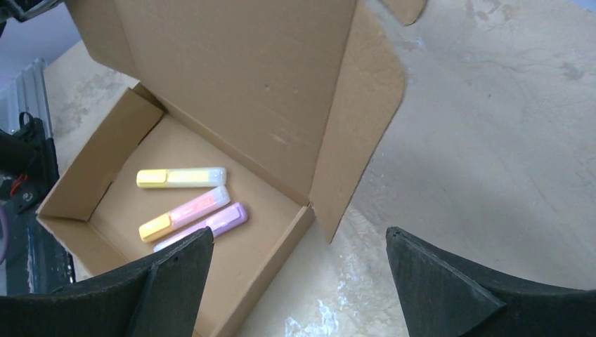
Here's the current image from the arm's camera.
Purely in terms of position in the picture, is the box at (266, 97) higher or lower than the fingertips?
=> higher
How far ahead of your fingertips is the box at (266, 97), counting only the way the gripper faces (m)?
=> 0.116 m
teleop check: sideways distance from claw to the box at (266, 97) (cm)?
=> left 2.6 cm
